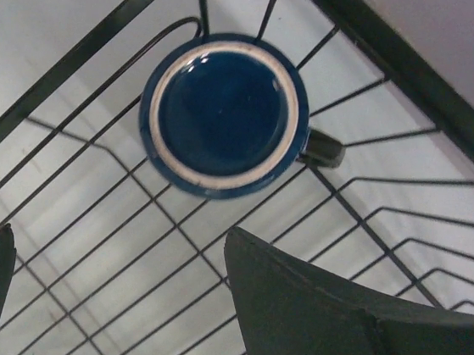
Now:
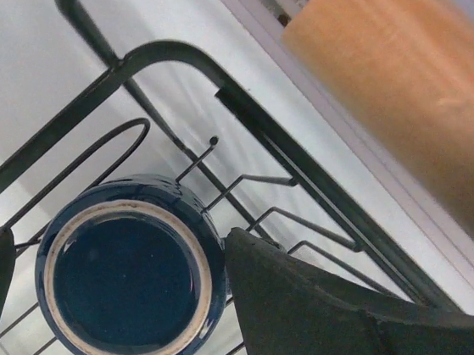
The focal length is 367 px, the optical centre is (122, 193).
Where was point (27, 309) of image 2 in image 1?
[72, 223]
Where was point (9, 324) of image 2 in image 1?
[55, 237]
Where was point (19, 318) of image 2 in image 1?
[64, 230]
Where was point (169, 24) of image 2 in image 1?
out of view
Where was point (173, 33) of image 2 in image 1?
out of view
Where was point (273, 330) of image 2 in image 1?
on the gripper
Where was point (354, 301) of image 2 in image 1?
on the gripper
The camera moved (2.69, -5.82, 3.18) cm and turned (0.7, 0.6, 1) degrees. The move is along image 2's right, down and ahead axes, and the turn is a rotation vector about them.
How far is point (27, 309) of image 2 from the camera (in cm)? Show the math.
In image 1: (72, 223)
Lens distortion: small
With the camera's turn undone = (72, 223) rotated by (-0.7, -0.6, -1) degrees = (69, 228)
Parallax in y = 228 − 309 = -81 px
Pixels from centre = 228 − 193 = 35 px
Depth = (focal length × move down − pixels from centre × move ahead) ÷ parallax = (367 × (-5.82) − 35 × 3.18) ÷ (-81) = (-2135.94 − 111.3) ÷ (-81) = -2247.24 ÷ (-81) = 27.7 cm
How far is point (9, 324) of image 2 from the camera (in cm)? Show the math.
In image 1: (55, 237)
Lens distortion: small
With the camera's turn undone = (55, 237) rotated by (-0.7, -0.6, -1) degrees = (52, 243)
Parallax in y = 243 − 324 = -81 px
Pixels from centre = 243 − 193 = 50 px
Depth = (focal length × move down − pixels from centre × move ahead) ÷ parallax = (367 × (-5.82) − 50 × 3.18) ÷ (-81) = (-2135.94 − 159) ÷ (-81) = -2294.94 ÷ (-81) = 28.3 cm
